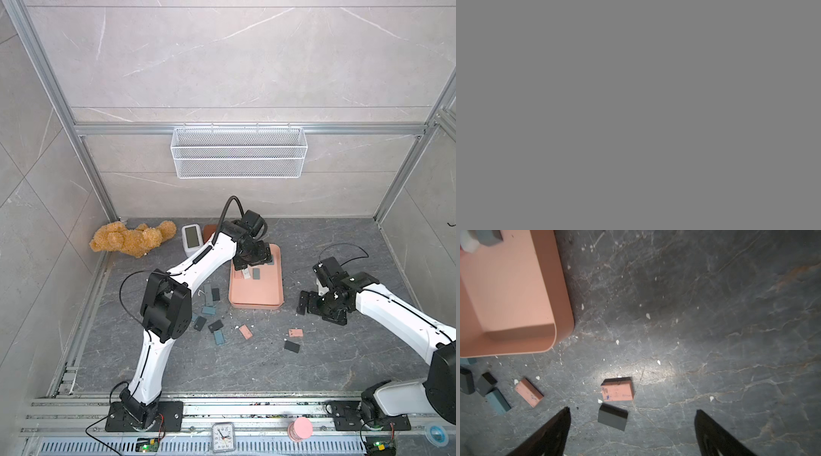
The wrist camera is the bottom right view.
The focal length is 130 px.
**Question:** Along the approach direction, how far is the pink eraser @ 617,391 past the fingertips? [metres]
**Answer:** About 0.069 metres, forward only.

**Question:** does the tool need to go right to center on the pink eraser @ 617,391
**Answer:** nope

